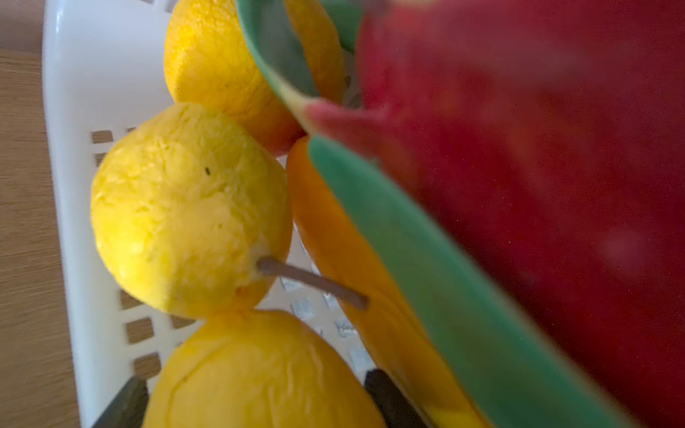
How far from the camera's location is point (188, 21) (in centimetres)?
10.2

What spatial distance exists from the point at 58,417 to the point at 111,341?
60 millimetres

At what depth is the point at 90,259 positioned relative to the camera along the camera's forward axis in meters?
0.11

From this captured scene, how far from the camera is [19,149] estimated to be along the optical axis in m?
0.17

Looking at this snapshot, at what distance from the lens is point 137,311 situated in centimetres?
10.7

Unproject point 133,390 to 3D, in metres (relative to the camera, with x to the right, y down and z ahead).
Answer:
(-0.048, 0.039, 0.078)

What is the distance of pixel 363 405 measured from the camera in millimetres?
73

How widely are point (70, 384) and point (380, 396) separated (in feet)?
0.42

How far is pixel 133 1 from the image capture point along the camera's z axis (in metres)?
0.12

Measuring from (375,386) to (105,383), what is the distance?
0.247 feet

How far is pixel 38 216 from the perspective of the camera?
0.510ft

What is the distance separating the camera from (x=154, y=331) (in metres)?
0.11

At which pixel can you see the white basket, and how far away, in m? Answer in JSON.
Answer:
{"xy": [92, 36], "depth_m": 0.125}

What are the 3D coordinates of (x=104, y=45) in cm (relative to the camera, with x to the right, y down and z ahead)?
(-9.9, -6.7, 13.0)

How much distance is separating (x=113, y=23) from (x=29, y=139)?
0.11 meters
